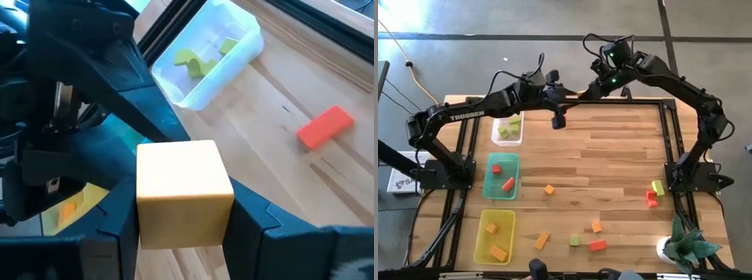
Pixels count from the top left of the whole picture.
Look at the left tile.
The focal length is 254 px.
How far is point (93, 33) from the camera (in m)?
0.120
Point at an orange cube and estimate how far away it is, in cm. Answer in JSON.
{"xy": [184, 191], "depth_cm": 8.1}
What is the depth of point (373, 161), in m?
0.303
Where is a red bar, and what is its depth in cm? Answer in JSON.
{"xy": [326, 126], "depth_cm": 33.2}
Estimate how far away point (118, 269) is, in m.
0.065
